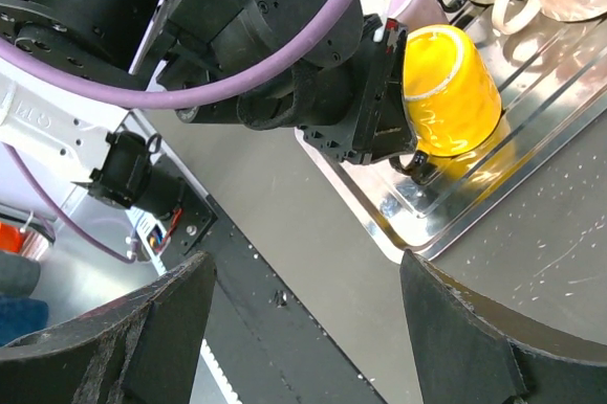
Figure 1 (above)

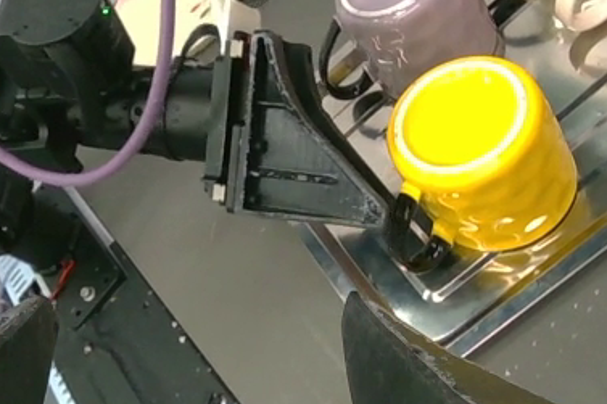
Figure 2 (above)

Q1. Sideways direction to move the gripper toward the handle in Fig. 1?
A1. right

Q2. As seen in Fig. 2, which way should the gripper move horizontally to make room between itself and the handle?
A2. left

